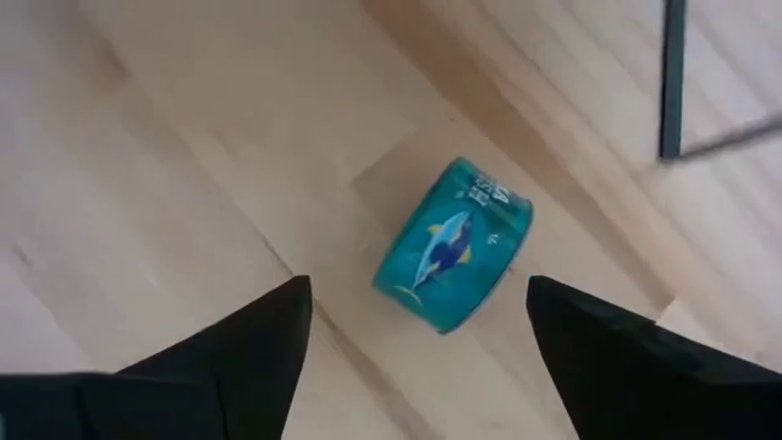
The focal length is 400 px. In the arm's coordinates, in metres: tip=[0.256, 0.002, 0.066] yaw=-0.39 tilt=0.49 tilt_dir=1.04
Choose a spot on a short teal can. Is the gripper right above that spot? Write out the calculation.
Short teal can: pixel (455, 246)
Spot straight below the gripper: (414, 286)
Gap right in the picture ≈ 0.013 m
Gap up in the picture ≈ 0.013 m
Picture right, in the arm's axes = (cos(yaw), sin(yaw)) = (cos(-0.39), sin(-0.39)) = (0.925, -0.380)
Picture up, in the arm's axes = (-sin(yaw), cos(yaw)) = (0.380, 0.925)
Move = gap right · picture right + gap up · picture up = 0.013 · (0.925, -0.380) + 0.013 · (0.380, 0.925) = (0.017, 0.007) m
Goal = tip + move = (0.256, 0.002) + (0.017, 0.007) = (0.273, 0.009) m
Distance to move = √(0.017² + 0.007²) = 0.018 m
Lined up (within 0.02 m)? 0.018 < 0.02, so yes
